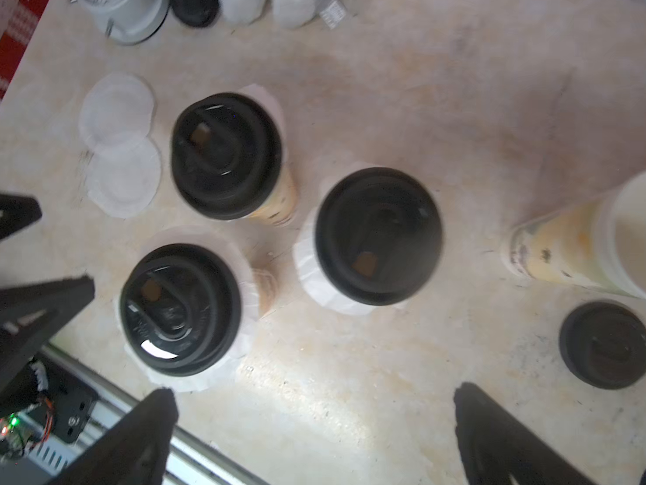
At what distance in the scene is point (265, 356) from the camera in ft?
1.251

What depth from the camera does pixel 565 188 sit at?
0.370 meters

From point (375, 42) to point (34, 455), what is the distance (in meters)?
0.711

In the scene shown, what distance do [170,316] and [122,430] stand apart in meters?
0.144

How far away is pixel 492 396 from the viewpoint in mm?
357

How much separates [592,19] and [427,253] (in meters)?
0.424

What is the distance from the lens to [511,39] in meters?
0.390

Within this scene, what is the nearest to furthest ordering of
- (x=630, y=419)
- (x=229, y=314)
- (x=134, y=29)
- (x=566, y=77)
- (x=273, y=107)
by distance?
(x=229, y=314), (x=273, y=107), (x=630, y=419), (x=566, y=77), (x=134, y=29)

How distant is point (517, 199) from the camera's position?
37.3 centimetres

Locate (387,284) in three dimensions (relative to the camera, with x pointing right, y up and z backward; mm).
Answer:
(41, -25, -192)

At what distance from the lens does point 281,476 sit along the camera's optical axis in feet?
1.202

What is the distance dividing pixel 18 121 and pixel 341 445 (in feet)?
2.137

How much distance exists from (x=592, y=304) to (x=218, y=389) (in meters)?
0.467

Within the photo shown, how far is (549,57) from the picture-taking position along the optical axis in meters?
0.384

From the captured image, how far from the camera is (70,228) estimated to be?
41.8cm

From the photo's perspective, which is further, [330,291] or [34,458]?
[34,458]

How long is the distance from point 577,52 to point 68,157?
2.332 feet

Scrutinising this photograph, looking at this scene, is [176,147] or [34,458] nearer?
[176,147]

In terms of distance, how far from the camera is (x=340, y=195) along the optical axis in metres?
0.199

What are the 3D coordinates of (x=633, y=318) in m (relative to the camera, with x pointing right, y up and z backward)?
(0.343, -0.079, -0.339)

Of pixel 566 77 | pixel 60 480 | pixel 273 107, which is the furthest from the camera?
pixel 566 77

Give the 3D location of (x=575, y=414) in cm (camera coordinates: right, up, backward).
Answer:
(29.0, -18.5, -34.9)
